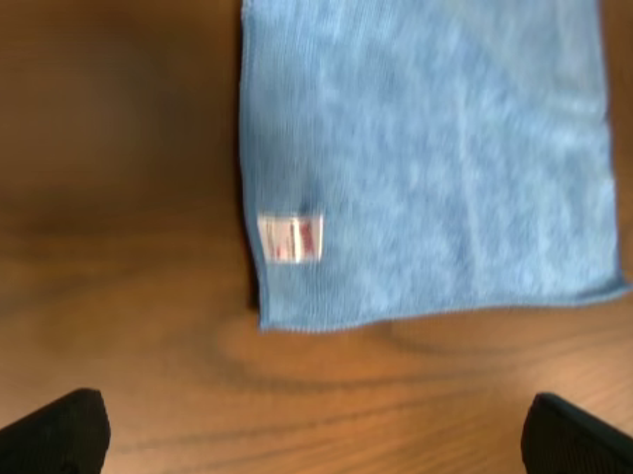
gripper opening for the small white tag at (289, 233) - 0.9 inches
the small white tag at (289, 233) camera depth - 8.6 inches
